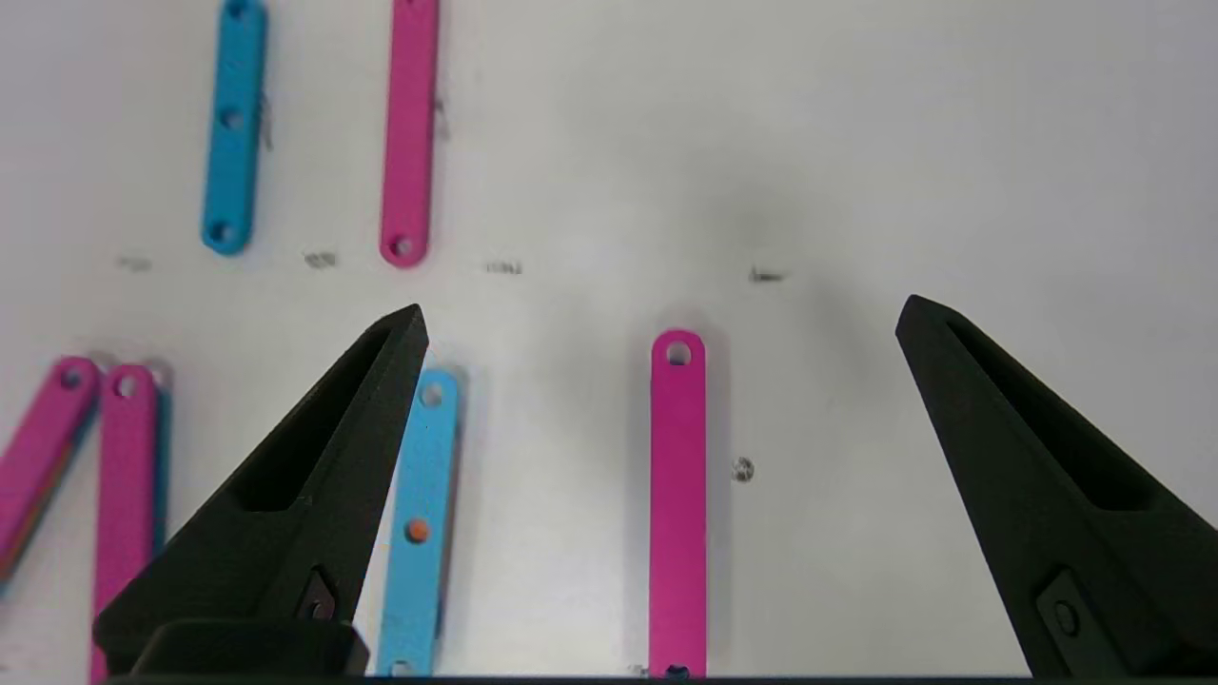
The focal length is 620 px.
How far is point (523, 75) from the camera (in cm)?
26.3
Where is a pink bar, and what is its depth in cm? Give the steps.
Pixel: (678, 379)
Opposite edges: (651, 503), (705, 503)
Span in the image = 705 − 651 = 54 px
Physical span ≈ 1.9 cm
Depth = focal length × physical span / span in the image = 620 × 1.9 / 54 = 21.8 cm
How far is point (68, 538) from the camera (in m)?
0.245
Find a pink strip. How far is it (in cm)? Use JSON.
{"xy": [421, 63], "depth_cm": 25.9}
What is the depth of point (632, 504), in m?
0.232
